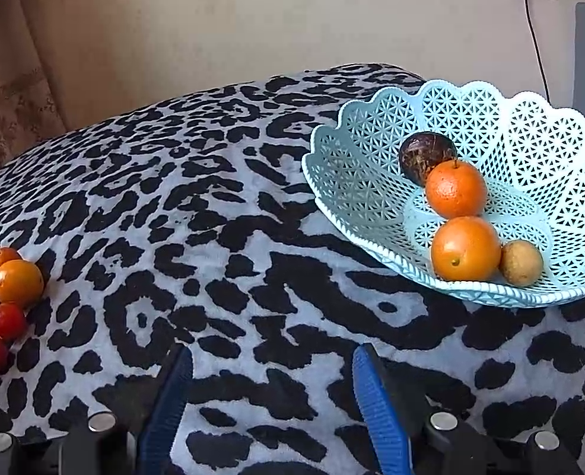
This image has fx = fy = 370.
Q: Depth order question: does point (291, 216) come after point (363, 389) going away from the camera? (Y/N)
A: Y.
Q: Depth order question: does point (487, 78) come after point (28, 154) going away from the camera? (Y/N)
A: Y.
Q: Depth order question: does point (241, 6) come after point (132, 207) going away from the camera? (Y/N)
A: Y.
Q: Where along the depth axis is point (357, 281), counting from the camera? I need it in meters. Digits only.
A: 0.20
